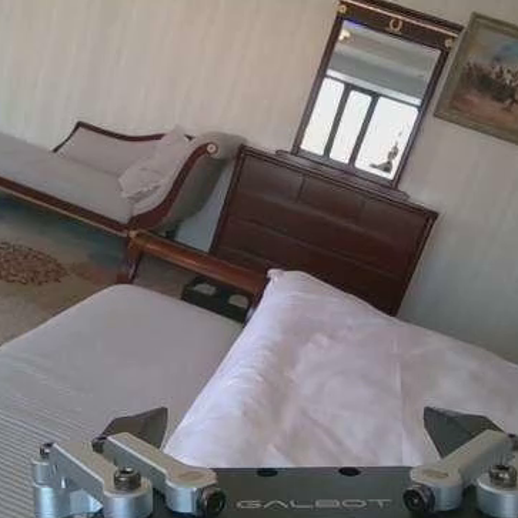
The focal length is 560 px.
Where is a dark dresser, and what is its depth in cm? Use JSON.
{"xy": [300, 214], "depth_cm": 318.7}
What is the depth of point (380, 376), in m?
1.172
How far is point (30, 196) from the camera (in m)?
3.145
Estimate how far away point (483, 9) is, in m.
3.225
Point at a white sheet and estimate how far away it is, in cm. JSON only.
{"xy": [326, 383], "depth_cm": 108.3}
